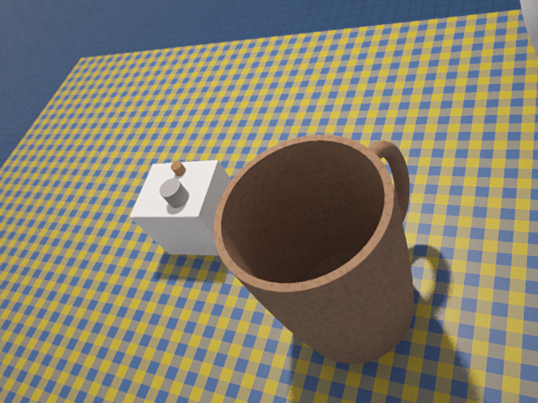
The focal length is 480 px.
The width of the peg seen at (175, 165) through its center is 0.4 inches.
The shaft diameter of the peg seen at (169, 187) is 0.7 inches.
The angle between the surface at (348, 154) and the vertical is 0°.
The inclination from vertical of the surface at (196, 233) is 0°.
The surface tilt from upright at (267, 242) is 2°.
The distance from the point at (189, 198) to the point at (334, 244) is 4.6 inches.
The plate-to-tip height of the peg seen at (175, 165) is 0.3 inches.
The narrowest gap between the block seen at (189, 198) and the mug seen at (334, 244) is 2.6 inches.
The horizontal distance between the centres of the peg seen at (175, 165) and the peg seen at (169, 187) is 1.1 inches.
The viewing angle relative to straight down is 42°.
